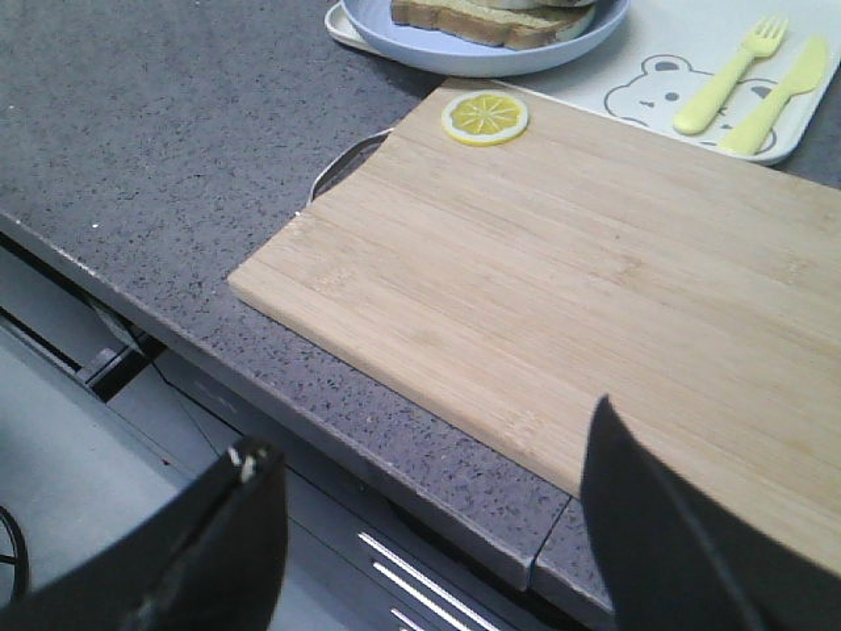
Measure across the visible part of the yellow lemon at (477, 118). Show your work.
True size ≈ 5.7 cm
Opposite edges: (442, 118), (527, 118)
Size in the image = 527 − 442 = 85 px
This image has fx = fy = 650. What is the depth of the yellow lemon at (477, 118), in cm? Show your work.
Depth = focal length × true size ÷ size in the image = 650 × 5.7 ÷ 85 = 43.6 cm
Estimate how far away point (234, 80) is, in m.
0.522
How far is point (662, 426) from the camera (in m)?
0.289
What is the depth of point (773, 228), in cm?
35.8
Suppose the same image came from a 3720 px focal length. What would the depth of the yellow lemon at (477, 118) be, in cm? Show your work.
Depth = focal length × true size ÷ size in the image = 3720 × 5.7 ÷ 85 = 249.5 cm
